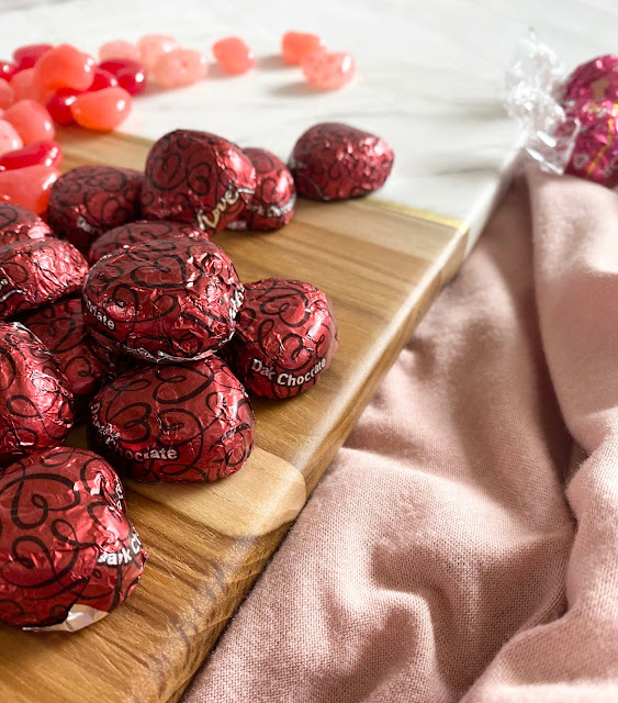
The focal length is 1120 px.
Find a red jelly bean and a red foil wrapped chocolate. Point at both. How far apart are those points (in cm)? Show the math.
Red jelly bean: pixel (101, 109), depth ≈ 31.8 cm
Red foil wrapped chocolate: pixel (175, 422), depth ≈ 21.7 cm
Offset in the image plane ≈ 8.9 cm
Depth offset = 31.8 - 21.7 = 10.1 cm
Straight-line distance = sqrt(offset in the image plane^2 + depth offset^2) = sqrt(8.9^2 + 10.1^2) = 13.5 cm
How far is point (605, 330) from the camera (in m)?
0.25
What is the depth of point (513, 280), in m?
0.29
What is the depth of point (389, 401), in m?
0.26
